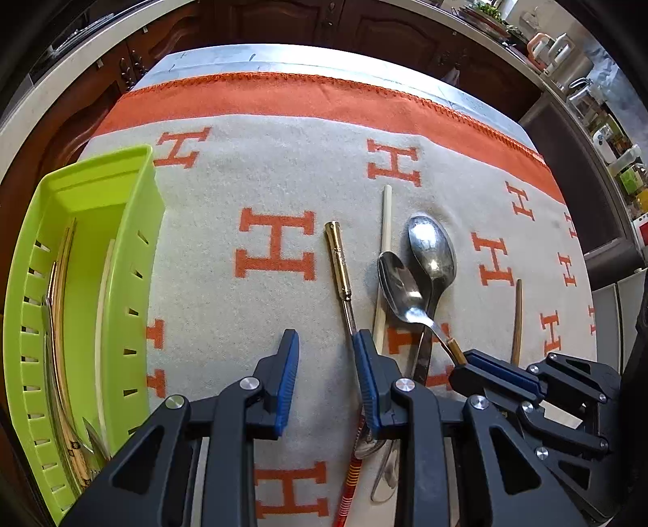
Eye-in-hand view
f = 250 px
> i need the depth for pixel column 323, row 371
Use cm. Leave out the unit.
12.7
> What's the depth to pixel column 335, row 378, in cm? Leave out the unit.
12.7
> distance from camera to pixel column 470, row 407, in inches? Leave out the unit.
2.4
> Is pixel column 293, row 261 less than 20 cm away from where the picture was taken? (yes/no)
Yes
